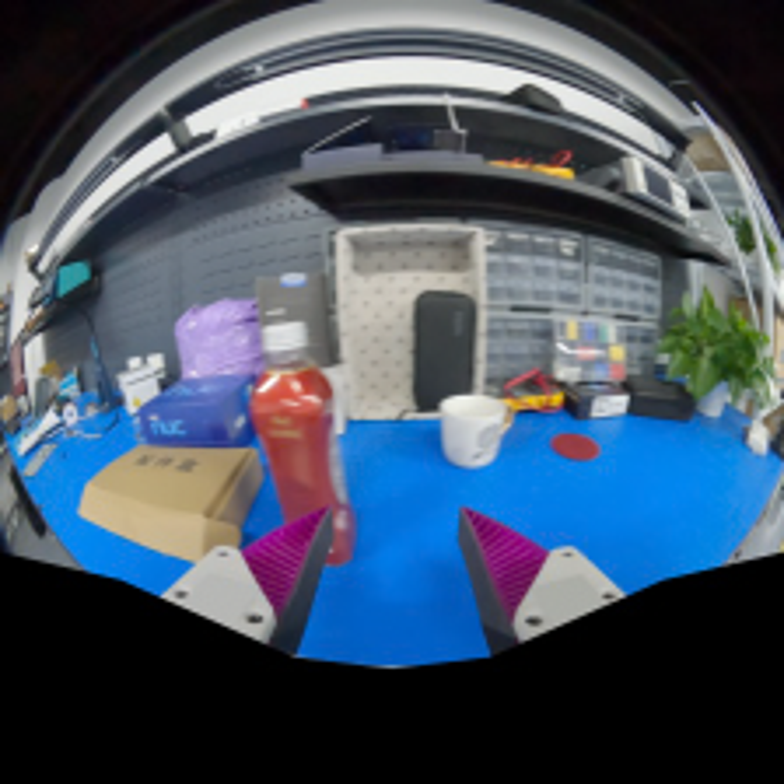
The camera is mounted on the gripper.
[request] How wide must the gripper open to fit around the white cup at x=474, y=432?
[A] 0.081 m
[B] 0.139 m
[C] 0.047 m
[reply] [A]
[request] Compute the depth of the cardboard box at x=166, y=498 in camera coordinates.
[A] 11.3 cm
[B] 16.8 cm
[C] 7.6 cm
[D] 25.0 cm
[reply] [D]
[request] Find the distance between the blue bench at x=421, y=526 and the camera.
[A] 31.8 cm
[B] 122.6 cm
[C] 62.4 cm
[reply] [A]
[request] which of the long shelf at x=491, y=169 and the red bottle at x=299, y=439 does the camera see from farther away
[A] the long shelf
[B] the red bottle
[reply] [A]
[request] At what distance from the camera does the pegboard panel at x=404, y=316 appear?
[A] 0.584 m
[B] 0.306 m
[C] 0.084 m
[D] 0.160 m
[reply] [A]
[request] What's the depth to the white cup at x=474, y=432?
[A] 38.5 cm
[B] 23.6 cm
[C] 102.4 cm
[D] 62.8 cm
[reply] [A]
